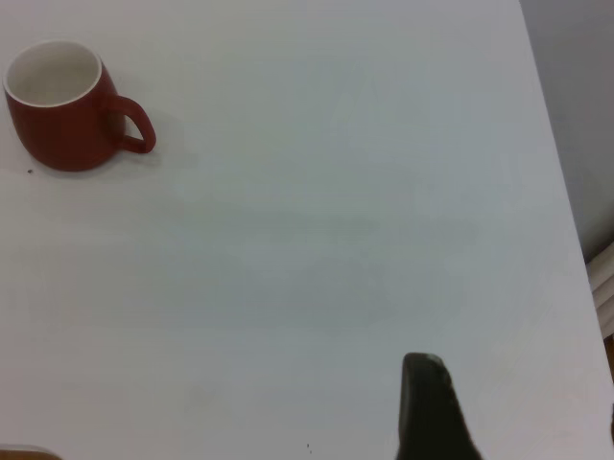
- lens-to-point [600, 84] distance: 0.835m
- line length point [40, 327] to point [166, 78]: 0.286m
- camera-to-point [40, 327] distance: 0.471m
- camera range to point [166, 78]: 0.613m
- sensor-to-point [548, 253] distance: 0.538m
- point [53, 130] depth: 0.488m
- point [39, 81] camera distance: 0.516m
